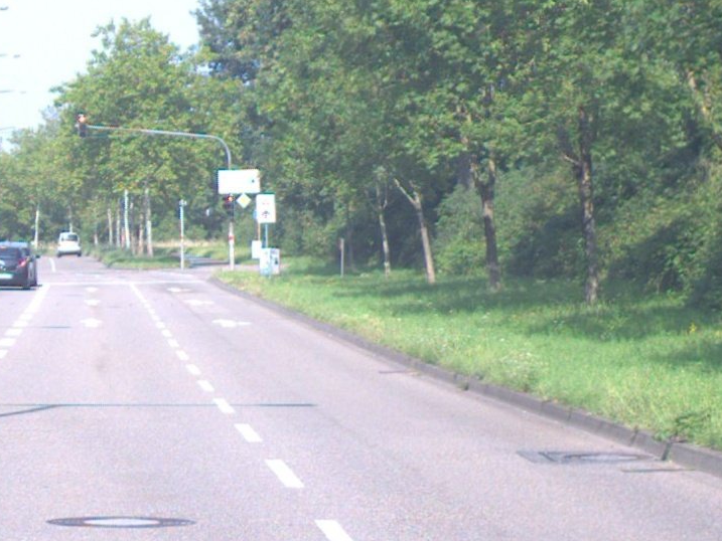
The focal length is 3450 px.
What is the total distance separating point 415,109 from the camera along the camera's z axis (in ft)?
207

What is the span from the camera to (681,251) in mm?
65600

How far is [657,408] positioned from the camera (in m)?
29.1

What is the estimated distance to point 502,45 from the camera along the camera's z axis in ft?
197

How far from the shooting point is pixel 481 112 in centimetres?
6092
